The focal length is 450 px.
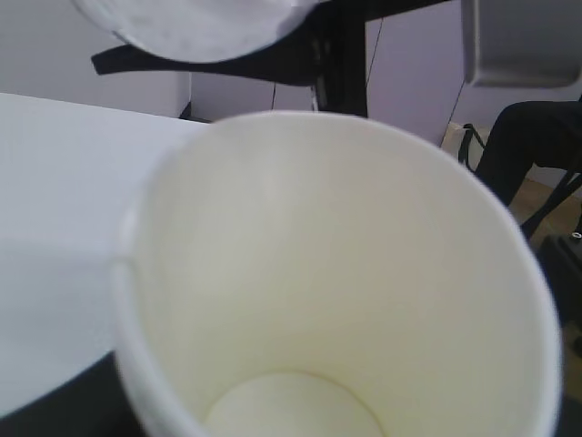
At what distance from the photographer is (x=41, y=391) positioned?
0.197 meters

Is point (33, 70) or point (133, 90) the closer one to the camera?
point (33, 70)

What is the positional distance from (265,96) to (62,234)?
1.639m

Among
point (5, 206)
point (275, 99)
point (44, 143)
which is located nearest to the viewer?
point (5, 206)

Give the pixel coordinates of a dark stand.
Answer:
(341,55)

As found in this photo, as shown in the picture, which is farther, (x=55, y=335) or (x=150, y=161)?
(x=150, y=161)

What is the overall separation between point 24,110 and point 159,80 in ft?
3.515

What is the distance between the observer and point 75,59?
2.856ft

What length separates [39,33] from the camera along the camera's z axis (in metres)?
0.741

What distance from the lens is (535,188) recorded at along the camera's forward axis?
2085 millimetres

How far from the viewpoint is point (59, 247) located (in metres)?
0.273

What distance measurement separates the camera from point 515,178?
1342 millimetres

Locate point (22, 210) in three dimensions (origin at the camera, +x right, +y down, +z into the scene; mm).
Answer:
(-176, 5, 296)

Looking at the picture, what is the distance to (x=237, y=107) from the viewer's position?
1888mm

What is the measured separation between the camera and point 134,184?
0.341 meters

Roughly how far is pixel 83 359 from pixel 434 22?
5.970 ft

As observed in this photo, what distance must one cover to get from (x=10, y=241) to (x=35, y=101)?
0.703ft

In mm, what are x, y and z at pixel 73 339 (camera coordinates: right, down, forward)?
(-107, 66, 221)
